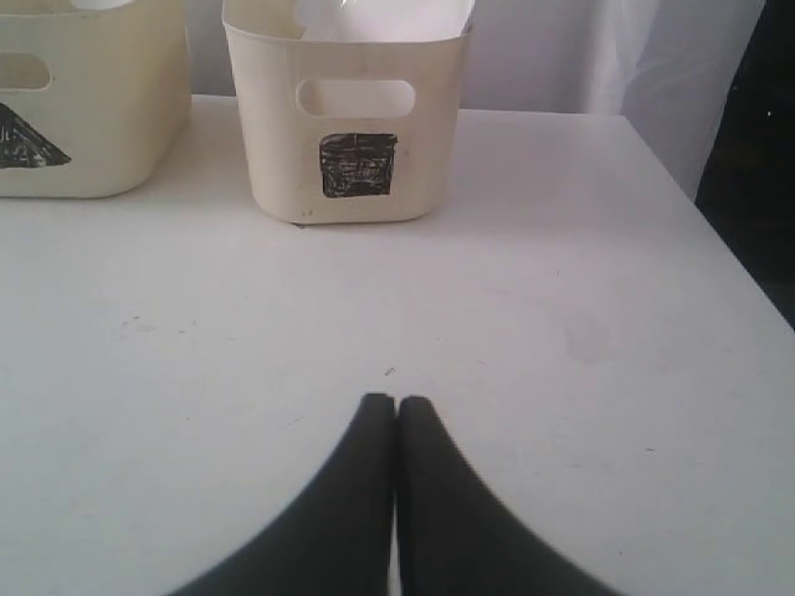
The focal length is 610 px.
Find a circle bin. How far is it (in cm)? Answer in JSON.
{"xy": [352, 164], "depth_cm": 44.6}
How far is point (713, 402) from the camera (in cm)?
35.7
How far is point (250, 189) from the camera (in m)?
0.551
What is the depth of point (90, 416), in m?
0.334
